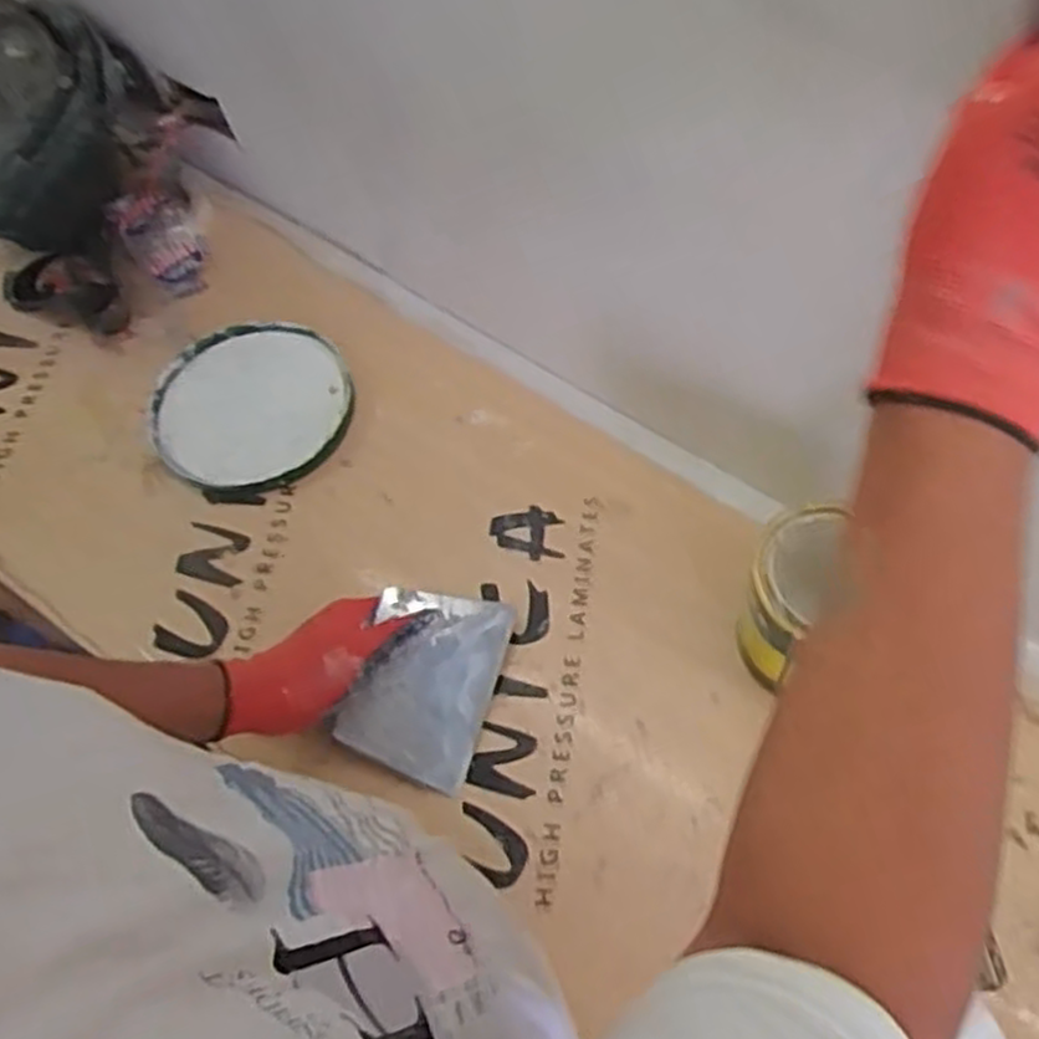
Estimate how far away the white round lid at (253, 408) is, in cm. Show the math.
Edge pixels: (149, 408), (354, 408)
True size: about 18.1 cm
Size in pixels = 354 - 149 = 205 px
Focal length: about 910 px
Depth = focal length * true size / size in pixels = 910 * 18.1 / 205 = 80.3 cm
